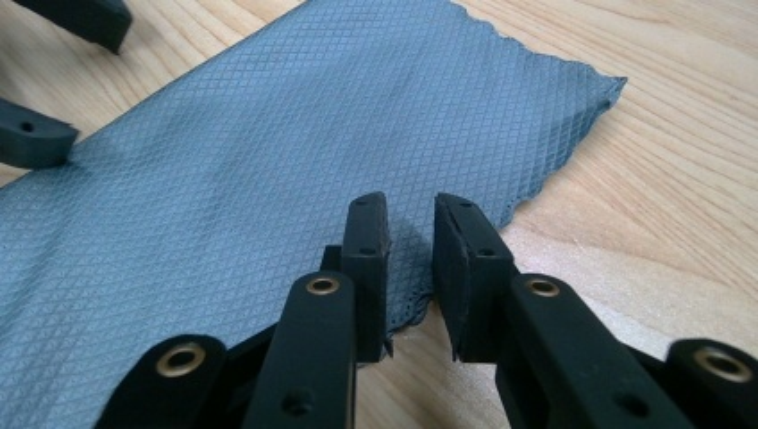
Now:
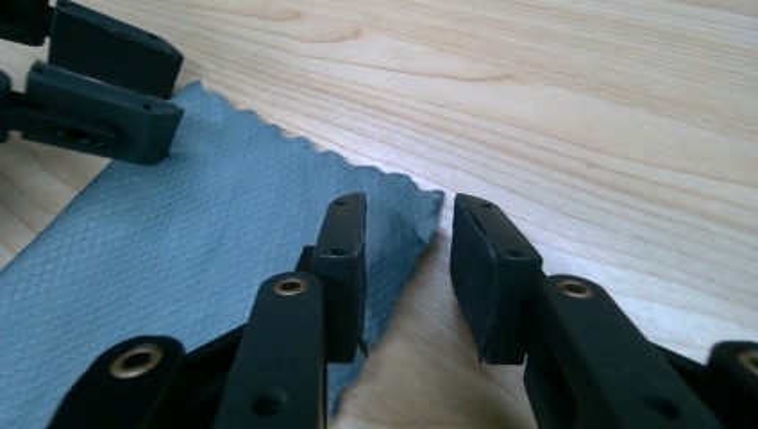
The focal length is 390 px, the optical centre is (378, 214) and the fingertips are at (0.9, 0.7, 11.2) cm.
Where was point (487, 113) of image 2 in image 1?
[644, 43]
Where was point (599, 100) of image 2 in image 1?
[744, 55]
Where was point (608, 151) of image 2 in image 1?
[748, 90]
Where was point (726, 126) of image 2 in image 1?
out of view
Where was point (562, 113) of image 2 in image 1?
[710, 57]
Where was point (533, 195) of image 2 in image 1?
[684, 109]
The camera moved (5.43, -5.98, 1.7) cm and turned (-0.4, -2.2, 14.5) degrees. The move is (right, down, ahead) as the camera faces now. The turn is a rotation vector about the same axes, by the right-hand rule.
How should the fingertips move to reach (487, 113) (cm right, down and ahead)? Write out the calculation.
Match in image 1: (644, 43)
Lens distortion: small
With the camera's turn undone = (644, 43) rotated by (0.4, 2.2, -14.5) degrees = (614, -30)
Disparity in y = -30 - 113 = -143 px
Pixels from centre = -30 - 214 = -244 px
Depth = (focal length * move down - pixels from centre * move ahead) / disparity = (390 * (-5.98) - (-244) * 1.7) / (-143) = (-2332.2 - (-414.8)) / (-143) = -1917.4 / (-143) = 13.4 cm
Right of the camera = (x - centre x) * depth / focal length = (487 - 378) * 13.4 / 390 = 3.7 cm
Down from the camera = (y - centre y) * depth / focal length = (113 - 214) * 13.4 / 390 = -3.5 cm
Offset = (right, down, depth) - fingertips = (3.7, -3.5, 13.4) - (0.9, 0.7, 11.2) = (2.8, -4.2, 2.2) cm
Is that point where the fingertips would close? no
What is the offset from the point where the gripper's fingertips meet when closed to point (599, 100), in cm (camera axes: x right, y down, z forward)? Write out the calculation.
Match in image 1: (744, 55)
Lens distortion: small
With the camera's turn undone = (744, 55) rotated by (0.4, 2.2, -14.5) degrees = (720, -46)
Disparity in y = -46 - 100 = -146 px
Pixels from centre = -46 - 214 = -260 px
Depth = (focal length * move down - pixels from centre * move ahead) / disparity = (390 * (-5.98) - (-260) * 1.7) / (-146) = (-2332.2 - (-442)) / (-146) = -1890.2 / (-146) = 12.9 cm
Right of the camera = (x - centre x) * depth / focal length = (599 - 378) * 12.9 / 390 = 7.3 cm
Down from the camera = (y - centre y) * depth / focal length = (100 - 214) * 12.9 / 390 = -3.8 cm
Offset = (right, down, depth) - fingertips = (7.3, -3.8, 12.9) - (0.9, 0.7, 11.2) = (6.4, -4.5, 1.7) cm
Is that point where the fingertips would close? no
